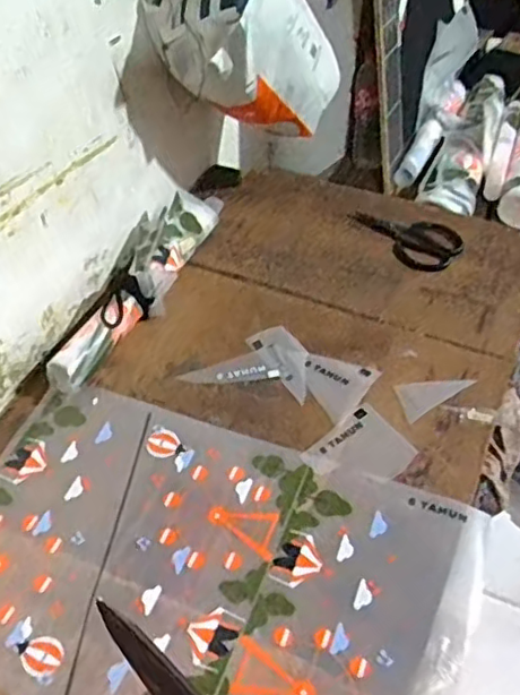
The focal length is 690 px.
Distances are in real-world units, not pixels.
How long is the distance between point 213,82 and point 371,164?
47.6cm

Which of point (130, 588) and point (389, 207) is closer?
point (130, 588)

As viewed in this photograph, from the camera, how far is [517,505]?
1.70 meters

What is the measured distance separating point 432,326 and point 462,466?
0.23 m

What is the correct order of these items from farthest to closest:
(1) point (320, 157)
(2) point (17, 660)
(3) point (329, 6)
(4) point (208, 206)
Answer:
(1) point (320, 157)
(3) point (329, 6)
(4) point (208, 206)
(2) point (17, 660)

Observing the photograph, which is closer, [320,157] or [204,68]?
[204,68]

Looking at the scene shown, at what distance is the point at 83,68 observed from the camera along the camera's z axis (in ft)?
2.90

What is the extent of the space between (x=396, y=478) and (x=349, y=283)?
0.33m

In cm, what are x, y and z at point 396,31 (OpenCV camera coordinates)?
(24.9, -57.8, 127.5)

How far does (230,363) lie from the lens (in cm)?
96.6

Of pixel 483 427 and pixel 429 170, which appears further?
pixel 429 170

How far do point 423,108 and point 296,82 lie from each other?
535mm

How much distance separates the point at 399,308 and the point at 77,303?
0.48 m

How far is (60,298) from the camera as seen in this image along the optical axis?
0.99 meters

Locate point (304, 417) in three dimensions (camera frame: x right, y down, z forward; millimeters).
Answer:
(58, 91, 898)

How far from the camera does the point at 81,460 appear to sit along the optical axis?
87.6 cm

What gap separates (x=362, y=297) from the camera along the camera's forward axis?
1.04 meters

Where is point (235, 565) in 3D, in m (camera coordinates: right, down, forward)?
(-0.028, 0.246, 0.774)

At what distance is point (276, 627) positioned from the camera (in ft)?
2.39

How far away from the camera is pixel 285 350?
38.63 inches

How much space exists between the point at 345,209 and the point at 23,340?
576 mm

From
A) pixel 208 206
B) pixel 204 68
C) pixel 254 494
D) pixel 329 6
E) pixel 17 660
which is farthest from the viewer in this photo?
pixel 329 6

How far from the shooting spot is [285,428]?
2.915ft
